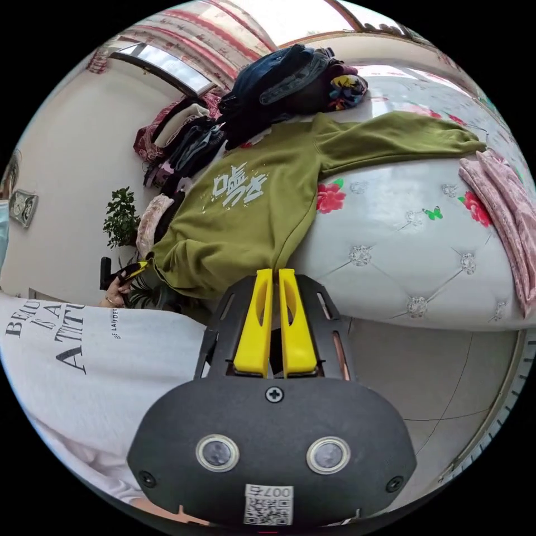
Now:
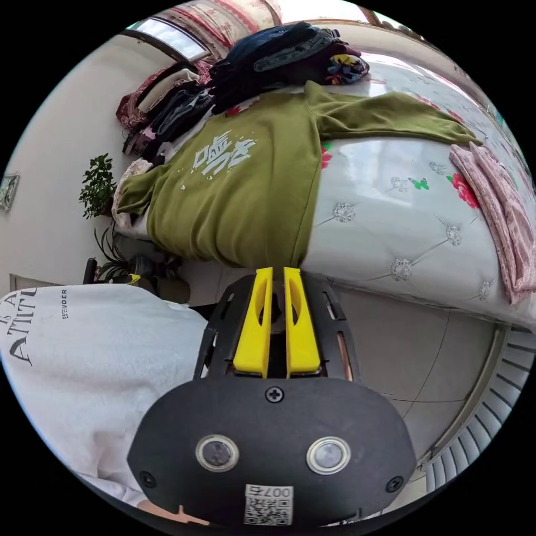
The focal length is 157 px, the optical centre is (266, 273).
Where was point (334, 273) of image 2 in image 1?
[352, 314]
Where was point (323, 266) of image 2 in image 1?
[341, 308]
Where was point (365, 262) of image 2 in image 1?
[381, 303]
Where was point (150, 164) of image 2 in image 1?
[171, 200]
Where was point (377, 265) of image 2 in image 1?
[393, 305]
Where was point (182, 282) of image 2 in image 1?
[205, 310]
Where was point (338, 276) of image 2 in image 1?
[356, 316]
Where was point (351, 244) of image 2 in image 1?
[367, 287]
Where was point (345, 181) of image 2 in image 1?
[359, 221]
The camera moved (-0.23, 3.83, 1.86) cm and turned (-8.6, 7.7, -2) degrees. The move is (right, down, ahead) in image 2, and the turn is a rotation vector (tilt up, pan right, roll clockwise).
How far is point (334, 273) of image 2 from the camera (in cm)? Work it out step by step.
Same point in image 1: (352, 314)
Lens distortion: too large to triangulate
Depth by eye ~ 26.4 cm
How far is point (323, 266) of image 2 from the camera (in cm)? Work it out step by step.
Same point in image 1: (341, 308)
Lens distortion: too large to triangulate
Depth by eye ~ 26.3 cm
